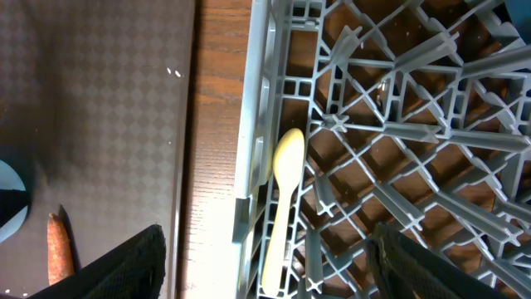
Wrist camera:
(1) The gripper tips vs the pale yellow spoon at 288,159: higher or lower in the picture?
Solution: In the picture, the gripper tips appear lower than the pale yellow spoon at 288,159.
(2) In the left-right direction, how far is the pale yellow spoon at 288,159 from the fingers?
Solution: About 2.0 cm right.
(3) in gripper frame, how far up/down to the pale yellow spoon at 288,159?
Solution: Go 2.8 cm down.
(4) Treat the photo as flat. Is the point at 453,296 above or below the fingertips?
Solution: In the photo, the point at 453,296 is below the fingertips.
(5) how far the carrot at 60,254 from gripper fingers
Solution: 31.2 cm from the fingertips.
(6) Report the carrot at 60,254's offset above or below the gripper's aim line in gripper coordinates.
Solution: You'd move 15.9 cm down.
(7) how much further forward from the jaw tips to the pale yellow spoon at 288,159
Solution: That'd be 12.4 cm.
